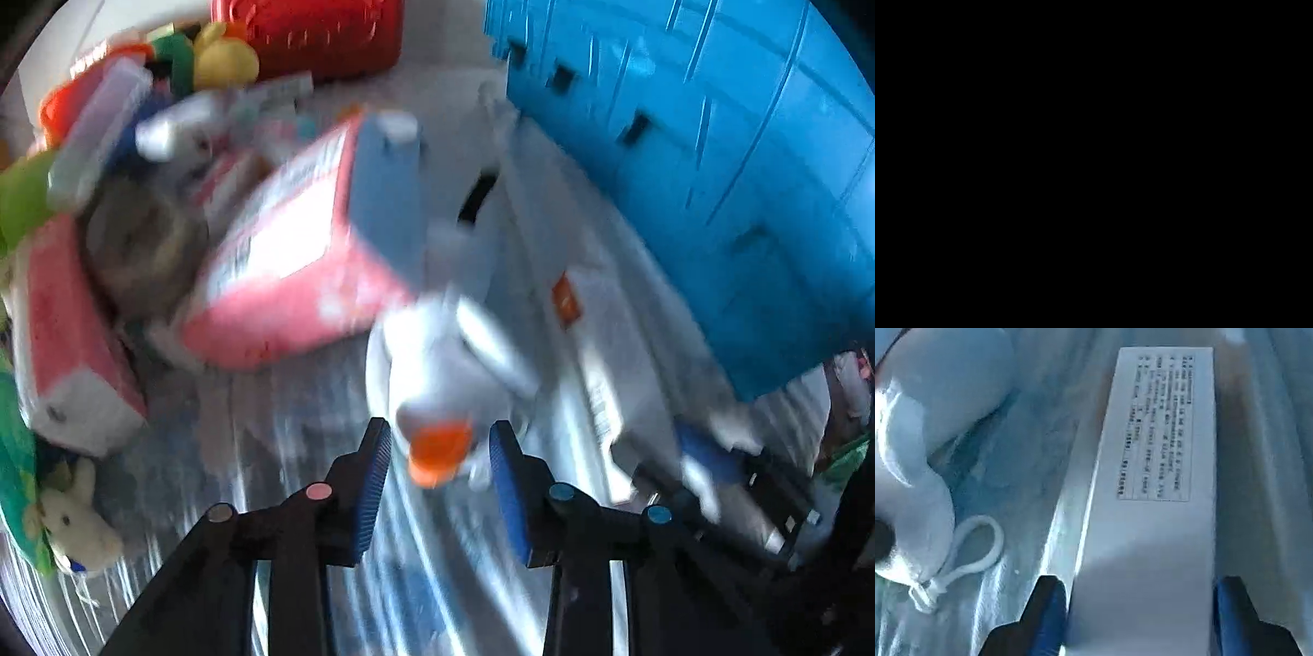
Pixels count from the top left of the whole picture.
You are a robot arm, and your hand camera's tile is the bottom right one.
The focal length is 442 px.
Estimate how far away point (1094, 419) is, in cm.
18.7
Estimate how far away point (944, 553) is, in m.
0.145
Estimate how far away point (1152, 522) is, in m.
0.126
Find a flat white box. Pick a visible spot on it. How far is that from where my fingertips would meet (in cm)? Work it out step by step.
Where the fingertips would meet: pixel (1153, 593), depth ≈ 12.9 cm
Flat white box: pixel (1149, 500), depth ≈ 13.1 cm
Forward = object depth - fingertip depth = 13.1 - 12.9 = 0.2 cm
Right of the fingertips ≈ -0.1 cm
Down from the fingertips ≈ -2.8 cm
Straight-line distance = sqrt(forward^2 + right^2 + down^2) = sqrt(0.2^2 + (-0.1)^2 + (-2.8)^2) = 2.8 cm
